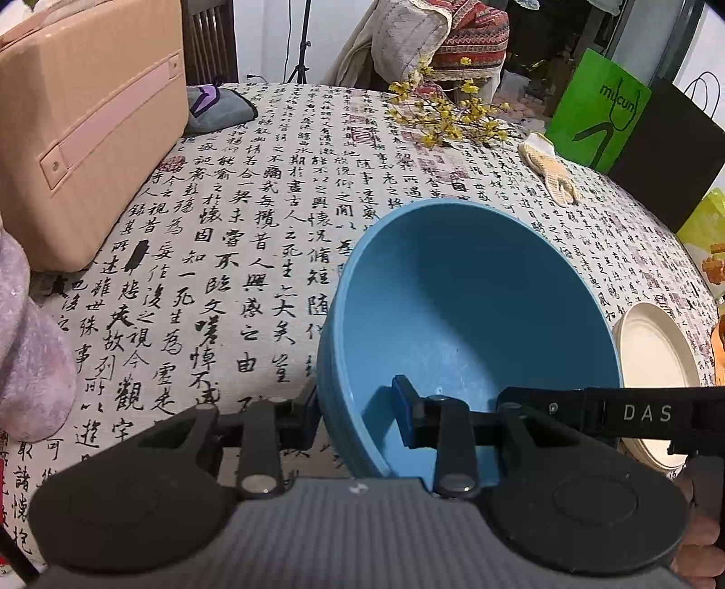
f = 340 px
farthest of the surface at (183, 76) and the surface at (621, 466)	surface at (183, 76)
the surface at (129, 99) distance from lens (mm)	244
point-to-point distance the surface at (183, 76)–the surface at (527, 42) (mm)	3618
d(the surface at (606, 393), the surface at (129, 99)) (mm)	447
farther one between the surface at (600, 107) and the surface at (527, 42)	surface at (527, 42)
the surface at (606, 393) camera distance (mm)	114
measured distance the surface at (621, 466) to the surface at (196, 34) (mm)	1021
